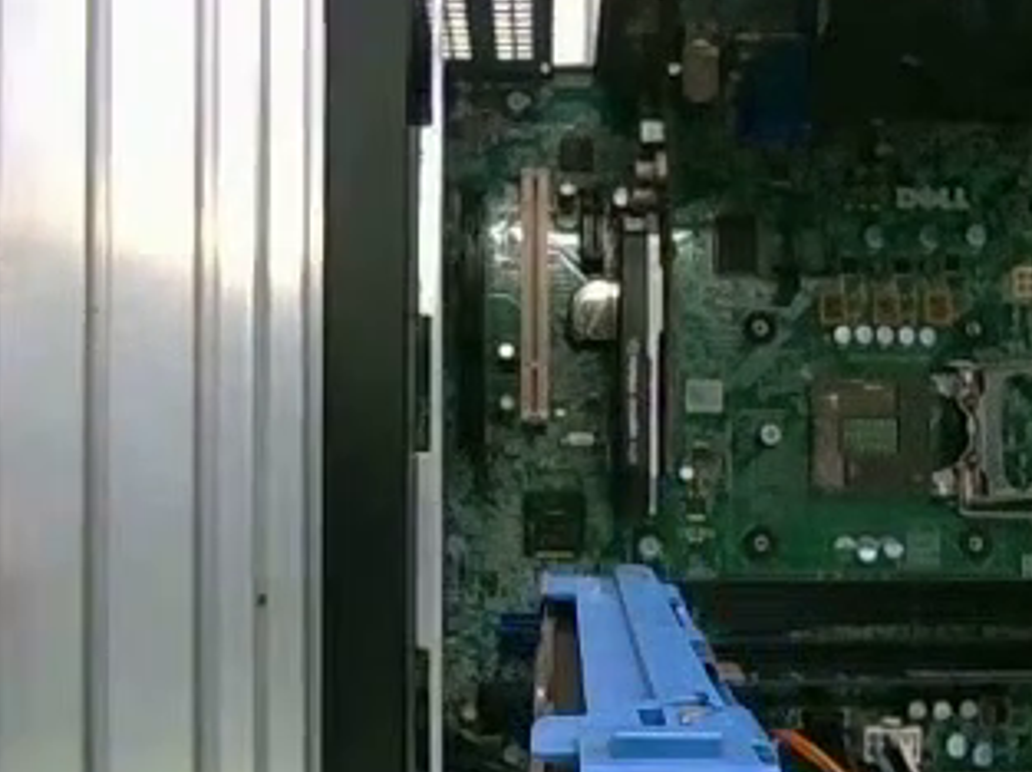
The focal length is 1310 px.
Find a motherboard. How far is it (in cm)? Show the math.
Position in the image: (819, 377)
Edge pixels: (779, 723), (805, 143)
Size in the image = √((805 − 779)² + (723 − 143)²) = 581 px
Physical size ≈ 20.2 cm
Depth = focal length × physical size / size in the image = 1310 × 20.2 / 581 = 45.5 cm
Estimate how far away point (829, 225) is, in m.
0.458
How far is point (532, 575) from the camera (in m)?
0.451
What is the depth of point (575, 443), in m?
0.453
